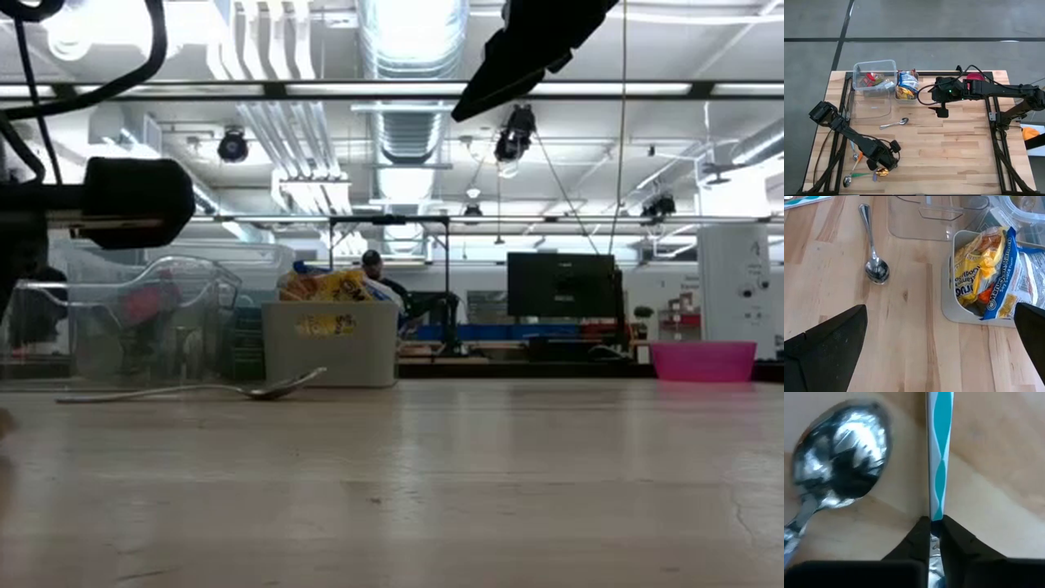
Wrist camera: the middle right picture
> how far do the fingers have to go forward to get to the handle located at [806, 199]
31.2 centimetres
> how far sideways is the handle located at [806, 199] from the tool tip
22.7 centimetres to the left
